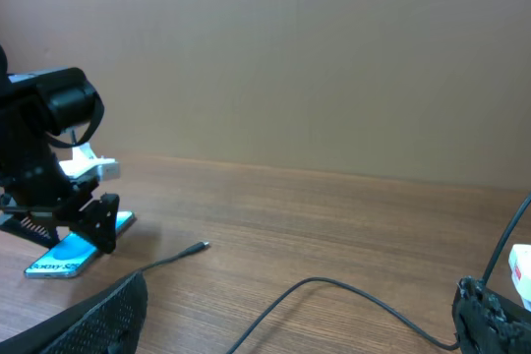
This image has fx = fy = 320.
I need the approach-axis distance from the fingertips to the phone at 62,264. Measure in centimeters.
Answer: 24.3
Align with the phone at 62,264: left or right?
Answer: left
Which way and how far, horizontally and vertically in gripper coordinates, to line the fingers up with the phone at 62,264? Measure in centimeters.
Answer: left 30.2, down 19.5
